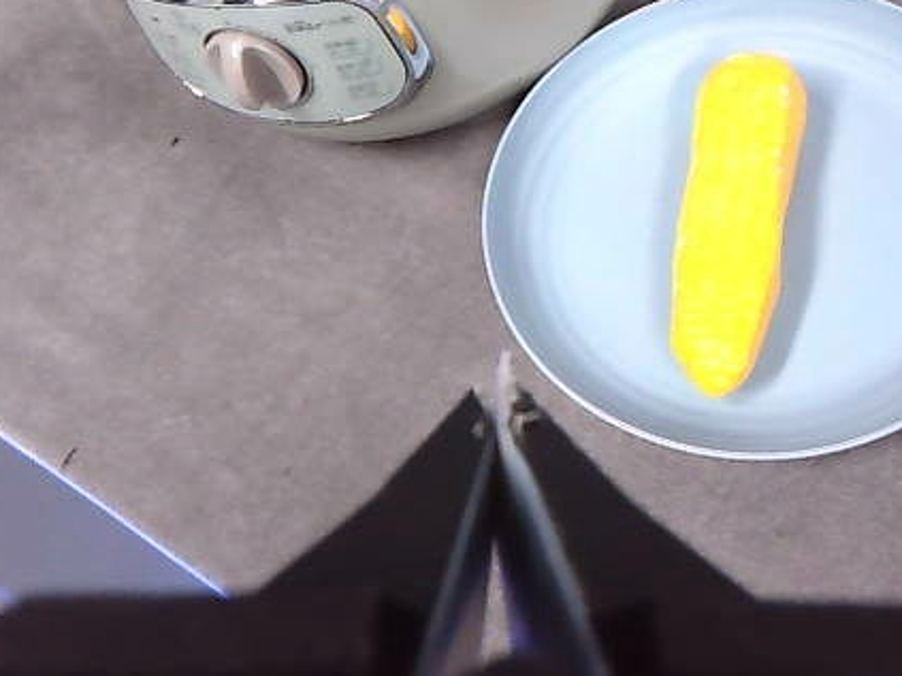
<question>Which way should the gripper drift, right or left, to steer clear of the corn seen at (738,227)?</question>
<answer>Left</answer>
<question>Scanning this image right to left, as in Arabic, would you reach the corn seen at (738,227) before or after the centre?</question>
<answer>Before</answer>
